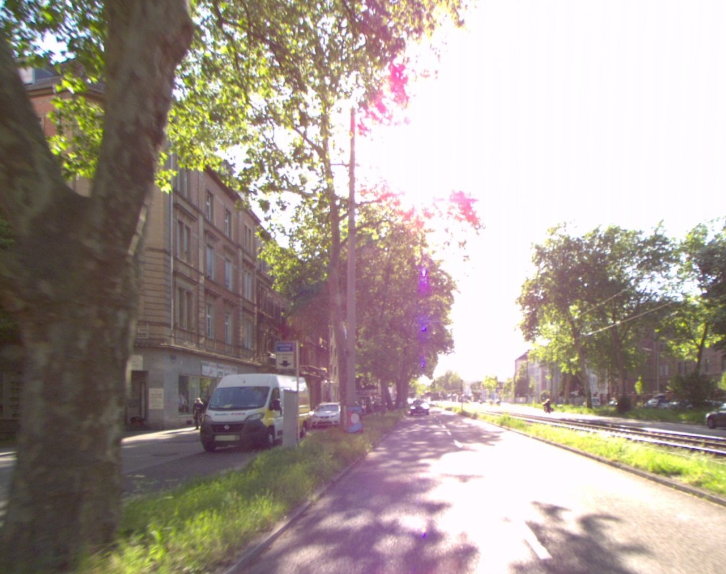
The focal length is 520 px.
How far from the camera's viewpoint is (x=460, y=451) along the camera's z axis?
1434 centimetres

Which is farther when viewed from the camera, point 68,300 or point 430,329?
point 430,329

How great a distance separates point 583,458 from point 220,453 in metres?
10.7

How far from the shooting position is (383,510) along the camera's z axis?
7264 millimetres

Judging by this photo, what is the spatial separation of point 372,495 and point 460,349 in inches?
2217

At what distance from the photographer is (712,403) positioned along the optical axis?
36609 mm

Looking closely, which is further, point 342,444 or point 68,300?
point 342,444

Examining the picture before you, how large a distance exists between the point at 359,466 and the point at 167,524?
7.15 metres

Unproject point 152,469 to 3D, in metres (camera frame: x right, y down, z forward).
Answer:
(-5.00, 4.38, 12.38)

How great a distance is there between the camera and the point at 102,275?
3.96 meters

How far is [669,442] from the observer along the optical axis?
54.5 ft

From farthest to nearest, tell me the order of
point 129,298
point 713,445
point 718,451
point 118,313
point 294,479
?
point 713,445 → point 718,451 → point 294,479 → point 129,298 → point 118,313

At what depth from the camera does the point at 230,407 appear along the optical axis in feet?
51.7

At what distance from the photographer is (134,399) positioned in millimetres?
26397

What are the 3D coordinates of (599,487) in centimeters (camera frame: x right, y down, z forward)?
(417, 345, 815)

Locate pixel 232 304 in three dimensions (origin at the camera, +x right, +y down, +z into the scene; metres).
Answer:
(-8.62, 1.45, 36.79)

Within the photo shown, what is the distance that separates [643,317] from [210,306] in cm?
3388

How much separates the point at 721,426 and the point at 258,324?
1271 inches

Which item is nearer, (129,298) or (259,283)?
(129,298)

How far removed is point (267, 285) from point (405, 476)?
118ft

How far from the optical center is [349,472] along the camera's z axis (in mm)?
10843

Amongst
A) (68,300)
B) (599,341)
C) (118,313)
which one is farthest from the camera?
(599,341)

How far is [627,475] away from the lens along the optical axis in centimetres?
902
